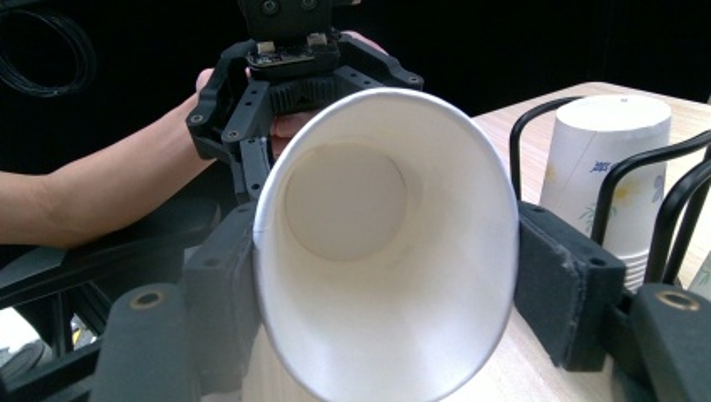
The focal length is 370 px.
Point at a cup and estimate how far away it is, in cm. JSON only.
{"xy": [378, 252], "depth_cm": 16.2}
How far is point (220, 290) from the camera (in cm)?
6.6
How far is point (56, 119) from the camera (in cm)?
74.5
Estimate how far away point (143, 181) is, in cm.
34.9
